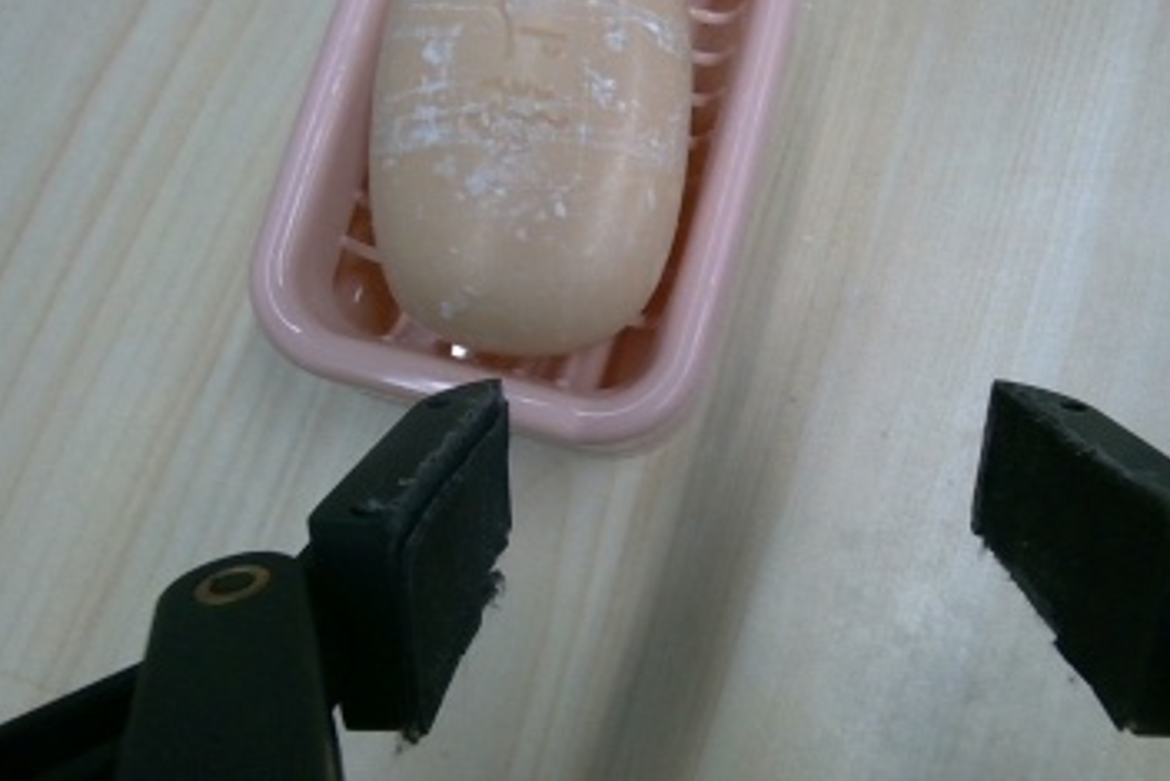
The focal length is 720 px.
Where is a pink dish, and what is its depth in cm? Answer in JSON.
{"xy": [599, 397], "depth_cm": 12.9}
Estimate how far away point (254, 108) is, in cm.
17.0
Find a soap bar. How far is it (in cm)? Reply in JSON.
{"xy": [533, 84], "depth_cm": 12.2}
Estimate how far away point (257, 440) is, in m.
0.159
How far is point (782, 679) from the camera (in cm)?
15.3
